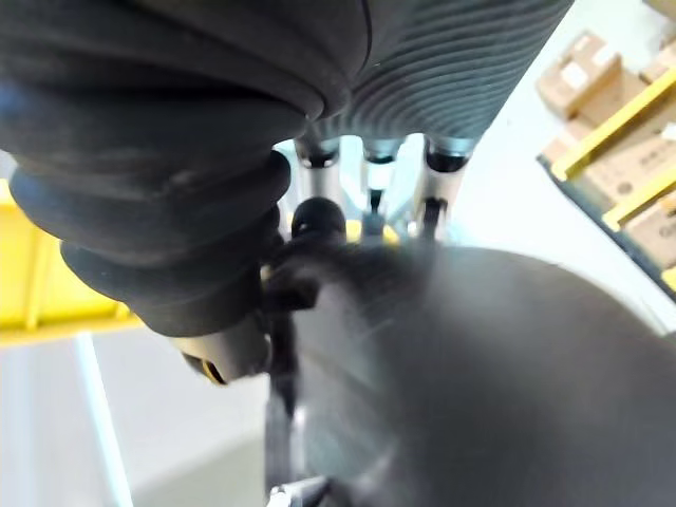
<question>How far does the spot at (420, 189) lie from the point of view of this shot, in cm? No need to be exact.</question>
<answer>13 centimetres.</answer>
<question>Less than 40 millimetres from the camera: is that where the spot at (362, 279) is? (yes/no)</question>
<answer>No.</answer>
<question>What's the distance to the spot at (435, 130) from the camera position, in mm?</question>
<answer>80 millimetres.</answer>
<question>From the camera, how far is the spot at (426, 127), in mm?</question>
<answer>80 millimetres.</answer>
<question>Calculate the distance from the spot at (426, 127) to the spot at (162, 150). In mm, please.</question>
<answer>63 millimetres.</answer>
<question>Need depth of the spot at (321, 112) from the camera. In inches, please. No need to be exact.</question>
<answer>3 inches.</answer>
